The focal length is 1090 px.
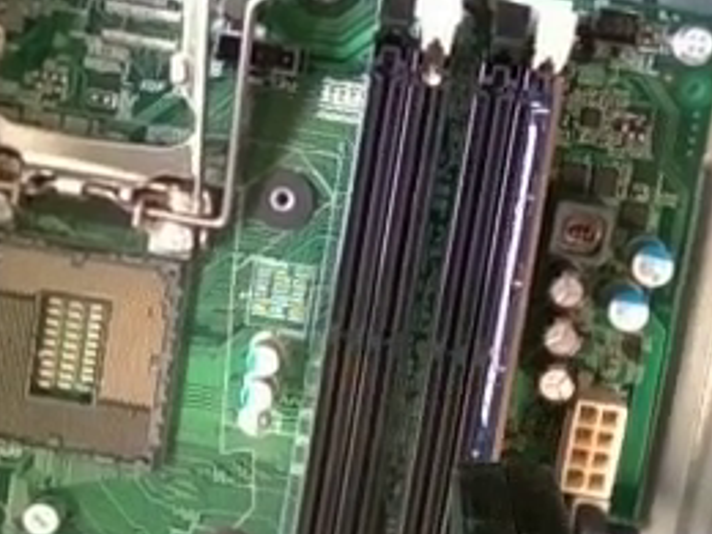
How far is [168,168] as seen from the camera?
210mm

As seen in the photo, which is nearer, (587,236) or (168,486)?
(587,236)

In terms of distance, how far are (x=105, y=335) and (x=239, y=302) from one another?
2.8 cm

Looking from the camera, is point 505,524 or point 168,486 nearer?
point 505,524

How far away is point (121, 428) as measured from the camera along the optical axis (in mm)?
226

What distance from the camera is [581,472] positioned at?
0.695 ft

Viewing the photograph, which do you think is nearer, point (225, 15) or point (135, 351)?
point (225, 15)

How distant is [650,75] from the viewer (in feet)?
0.679

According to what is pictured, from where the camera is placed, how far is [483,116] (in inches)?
8.02

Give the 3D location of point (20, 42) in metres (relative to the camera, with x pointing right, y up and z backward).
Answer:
(-0.066, 0.045, -0.215)

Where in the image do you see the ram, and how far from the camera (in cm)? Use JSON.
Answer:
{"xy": [491, 267], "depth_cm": 20.9}

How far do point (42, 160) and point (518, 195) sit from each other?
0.302 ft

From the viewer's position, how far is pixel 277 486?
0.748ft

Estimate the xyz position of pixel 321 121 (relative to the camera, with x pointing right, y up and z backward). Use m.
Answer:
(-0.007, 0.029, -0.213)

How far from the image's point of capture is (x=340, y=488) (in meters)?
0.220

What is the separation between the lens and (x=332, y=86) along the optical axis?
0.211 m

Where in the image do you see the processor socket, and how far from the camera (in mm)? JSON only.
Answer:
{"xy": [89, 83], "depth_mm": 215}

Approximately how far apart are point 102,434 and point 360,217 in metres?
0.069
